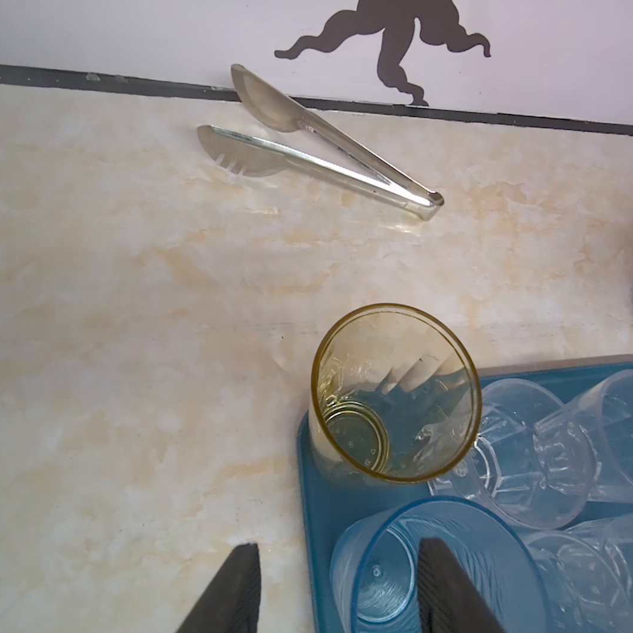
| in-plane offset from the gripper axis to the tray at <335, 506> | 0.1 inches to the right, then 5.7 inches down |
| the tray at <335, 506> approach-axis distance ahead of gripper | 5.8 inches |
